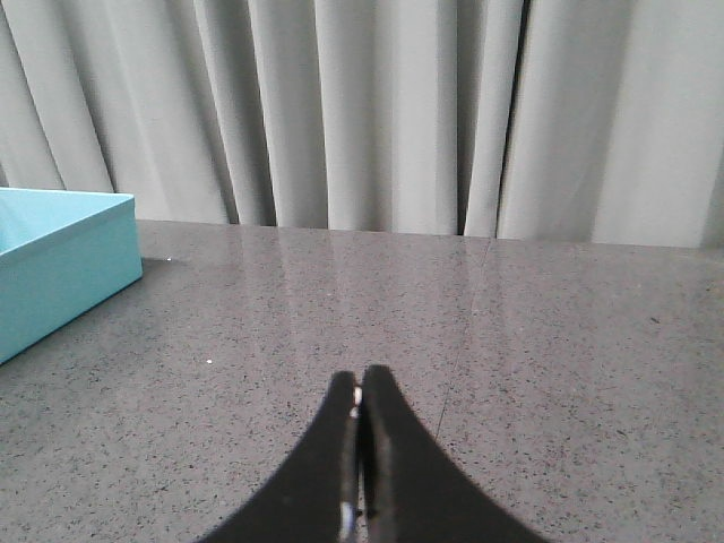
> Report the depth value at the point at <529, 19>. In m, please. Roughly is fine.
Around 0.63 m
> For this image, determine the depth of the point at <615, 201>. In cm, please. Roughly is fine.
Around 70 cm
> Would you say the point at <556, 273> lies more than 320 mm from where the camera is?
Yes
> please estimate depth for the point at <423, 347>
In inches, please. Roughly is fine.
Around 20 in
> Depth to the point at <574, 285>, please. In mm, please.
Around 597 mm
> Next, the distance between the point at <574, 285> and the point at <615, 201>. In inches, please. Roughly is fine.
Around 7 in
